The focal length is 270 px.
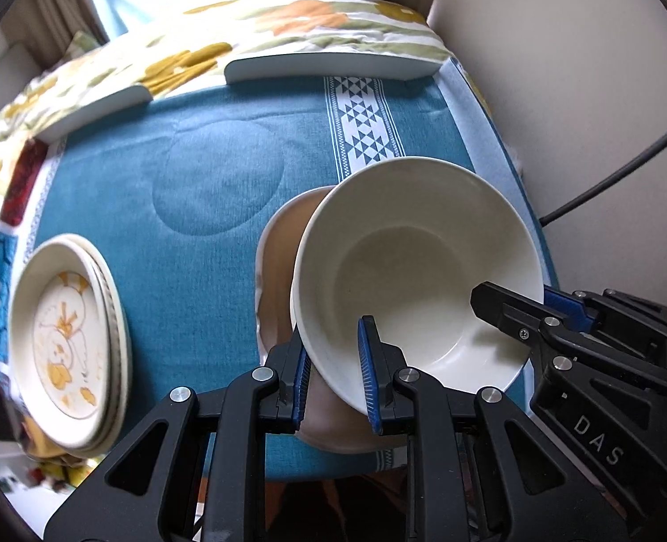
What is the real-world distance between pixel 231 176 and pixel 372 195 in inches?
5.75

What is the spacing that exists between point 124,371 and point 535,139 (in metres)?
0.812

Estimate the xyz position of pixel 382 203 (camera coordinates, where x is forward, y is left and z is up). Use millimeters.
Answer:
(128, -24, 32)

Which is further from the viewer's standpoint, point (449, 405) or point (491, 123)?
point (491, 123)

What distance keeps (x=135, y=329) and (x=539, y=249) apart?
33.0 cm

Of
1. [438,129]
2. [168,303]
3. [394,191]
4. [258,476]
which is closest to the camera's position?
[258,476]

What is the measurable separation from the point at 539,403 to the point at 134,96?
441mm

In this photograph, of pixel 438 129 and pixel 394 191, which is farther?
pixel 438 129

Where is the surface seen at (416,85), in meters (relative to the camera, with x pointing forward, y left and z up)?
(0.260, -0.099, 0.220)

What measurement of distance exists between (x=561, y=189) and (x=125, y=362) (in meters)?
0.750

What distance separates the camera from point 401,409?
7.0 centimetres

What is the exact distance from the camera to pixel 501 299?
10.7cm

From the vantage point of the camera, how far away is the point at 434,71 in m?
0.249

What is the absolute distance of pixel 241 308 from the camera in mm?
190

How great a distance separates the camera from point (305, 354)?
0.092 metres

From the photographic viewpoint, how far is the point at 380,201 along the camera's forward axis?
0.127m

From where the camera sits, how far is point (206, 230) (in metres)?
0.199

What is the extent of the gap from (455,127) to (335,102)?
0.430 ft

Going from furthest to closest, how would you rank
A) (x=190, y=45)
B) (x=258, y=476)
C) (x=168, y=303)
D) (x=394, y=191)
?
(x=190, y=45)
(x=168, y=303)
(x=394, y=191)
(x=258, y=476)

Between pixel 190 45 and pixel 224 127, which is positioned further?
pixel 190 45

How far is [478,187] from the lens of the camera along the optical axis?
117mm

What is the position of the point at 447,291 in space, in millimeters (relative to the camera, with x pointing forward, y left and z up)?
(144, -64, -12)

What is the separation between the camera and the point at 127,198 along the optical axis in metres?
0.200
